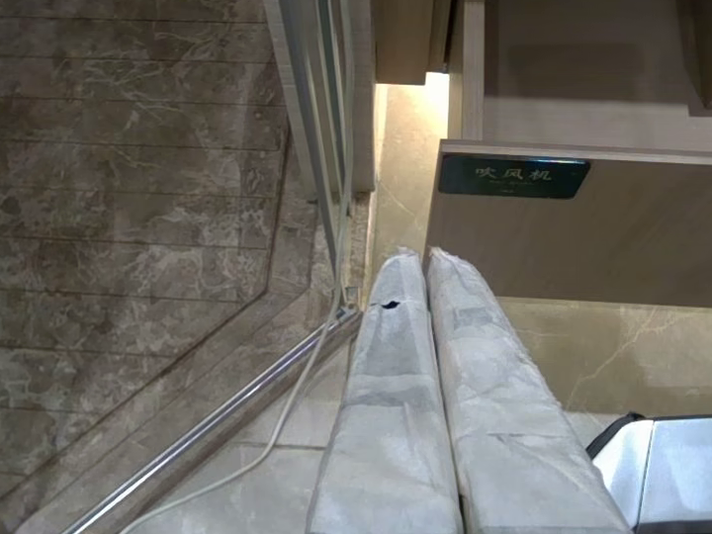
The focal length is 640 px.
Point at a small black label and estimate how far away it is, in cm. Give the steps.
Position in the image: (474, 174)
Opposite edges: (439, 173), (584, 180)
Span in the image = sqrt((584 - 439)**2 + (180 - 173)**2) = 145 px
Actual span ~ 8.5 cm
Distance = focal length * actual span / span in the image = 640 * 8.5 / 145 = 37.5 cm
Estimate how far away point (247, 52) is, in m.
0.87
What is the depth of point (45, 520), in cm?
64.4
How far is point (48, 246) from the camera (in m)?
0.76
